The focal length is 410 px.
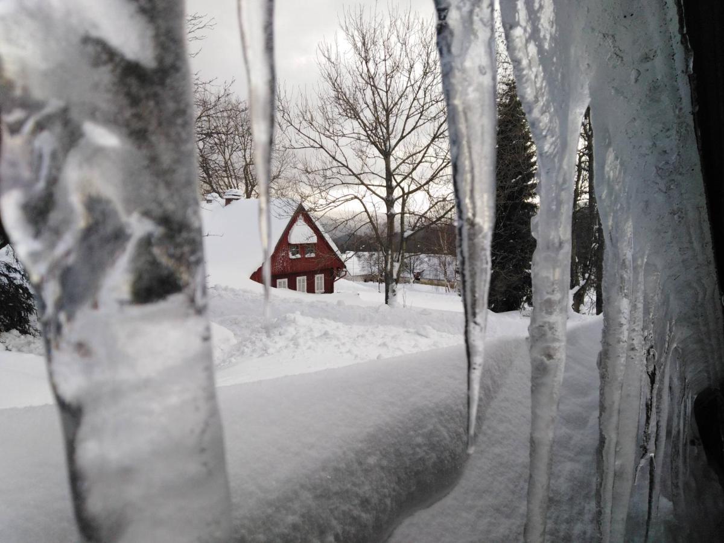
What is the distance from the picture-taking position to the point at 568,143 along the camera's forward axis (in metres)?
0.91

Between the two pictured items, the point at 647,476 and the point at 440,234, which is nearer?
the point at 647,476

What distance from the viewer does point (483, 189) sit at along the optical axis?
64 centimetres

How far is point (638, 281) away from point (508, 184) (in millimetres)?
8281

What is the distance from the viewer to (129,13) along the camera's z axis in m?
0.35

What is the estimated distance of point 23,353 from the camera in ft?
19.5

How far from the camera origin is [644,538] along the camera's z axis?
109cm

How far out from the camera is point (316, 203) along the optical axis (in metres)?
11.4

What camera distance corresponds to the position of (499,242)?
11.4m

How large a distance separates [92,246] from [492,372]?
4.18ft

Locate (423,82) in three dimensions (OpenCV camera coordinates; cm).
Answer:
(150, -463, 992)

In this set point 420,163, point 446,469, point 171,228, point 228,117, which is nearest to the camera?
point 171,228

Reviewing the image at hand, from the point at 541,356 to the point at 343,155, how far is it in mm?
10968

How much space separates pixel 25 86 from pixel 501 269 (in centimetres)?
1182

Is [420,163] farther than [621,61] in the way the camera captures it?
Yes

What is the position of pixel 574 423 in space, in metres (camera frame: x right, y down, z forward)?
(0.71, 0.50, 1.35)

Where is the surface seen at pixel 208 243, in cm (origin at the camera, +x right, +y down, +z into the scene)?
(-522, -95, 1377)

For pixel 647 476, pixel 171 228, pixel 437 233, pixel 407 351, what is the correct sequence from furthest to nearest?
pixel 437 233, pixel 407 351, pixel 647 476, pixel 171 228

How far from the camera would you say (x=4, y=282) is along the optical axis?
6.60 meters

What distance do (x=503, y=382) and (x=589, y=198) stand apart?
1466 millimetres

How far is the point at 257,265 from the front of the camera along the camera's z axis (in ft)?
43.6

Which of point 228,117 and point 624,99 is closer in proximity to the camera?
point 624,99

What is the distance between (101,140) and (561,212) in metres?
0.86
